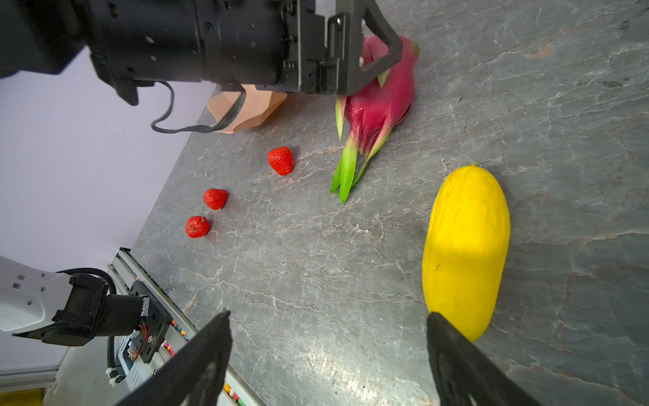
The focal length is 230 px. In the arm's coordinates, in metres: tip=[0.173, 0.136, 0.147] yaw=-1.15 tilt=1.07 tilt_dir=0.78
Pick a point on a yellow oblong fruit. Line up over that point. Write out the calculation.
Yellow oblong fruit: pixel (467, 239)
Spot straight below the gripper: (409, 326)
Offset right in the picture ≈ 0.061 m
Offset up in the picture ≈ 0.048 m
Picture right, in the arm's axes = (cos(yaw), sin(yaw)) = (cos(-1.15), sin(-1.15)) = (0.408, -0.913)
Picture up, in the arm's axes = (-sin(yaw), cos(yaw)) = (0.913, 0.408)
Move = offset right × picture right + offset up × picture up = 0.061 × (0.408, -0.913) + 0.048 × (0.913, 0.408) = (0.069, -0.036) m
Target = tip + move = (0.173, 0.136) + (0.069, -0.036) = (0.242, 0.100) m
Length of the move = √(0.069² + (-0.036)²) = 0.078 m
Lined up already (within 0.02 m)? 0.078 ≥ 0.02, so no
